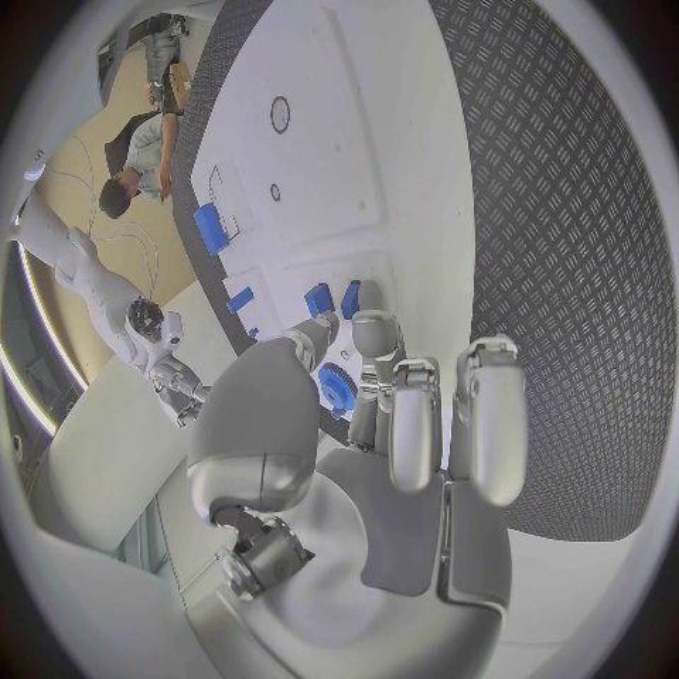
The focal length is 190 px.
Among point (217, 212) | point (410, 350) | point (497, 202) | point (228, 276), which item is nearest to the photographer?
point (497, 202)

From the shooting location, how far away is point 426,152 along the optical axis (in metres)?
0.071

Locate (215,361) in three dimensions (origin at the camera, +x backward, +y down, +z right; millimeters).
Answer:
(-1343, 118, -1013)

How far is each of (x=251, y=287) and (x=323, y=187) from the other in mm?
182

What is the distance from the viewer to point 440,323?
0.376ft

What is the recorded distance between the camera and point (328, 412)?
35.6cm

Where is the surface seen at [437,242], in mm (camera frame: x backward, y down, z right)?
(-92, -44, 52)

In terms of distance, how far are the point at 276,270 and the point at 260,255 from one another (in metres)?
0.031

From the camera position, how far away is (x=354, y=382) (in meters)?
0.222

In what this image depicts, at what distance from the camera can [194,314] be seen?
46.06 inches

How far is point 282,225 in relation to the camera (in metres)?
0.150

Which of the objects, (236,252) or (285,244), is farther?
(236,252)

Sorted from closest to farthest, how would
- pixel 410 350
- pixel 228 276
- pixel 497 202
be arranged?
pixel 497 202 → pixel 410 350 → pixel 228 276

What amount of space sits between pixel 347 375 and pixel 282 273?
0.384ft

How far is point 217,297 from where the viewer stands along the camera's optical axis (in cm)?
46.2

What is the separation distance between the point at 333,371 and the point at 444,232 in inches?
6.67

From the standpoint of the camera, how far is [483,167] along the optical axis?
0.210ft

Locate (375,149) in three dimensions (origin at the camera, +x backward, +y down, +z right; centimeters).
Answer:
(-8.2, -8.3, 1.8)

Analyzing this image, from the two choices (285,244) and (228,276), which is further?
(228,276)

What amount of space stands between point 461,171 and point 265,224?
0.565 feet

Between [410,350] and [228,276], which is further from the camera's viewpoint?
[228,276]

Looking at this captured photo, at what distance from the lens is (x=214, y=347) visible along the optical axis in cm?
132.3

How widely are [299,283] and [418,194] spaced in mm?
129
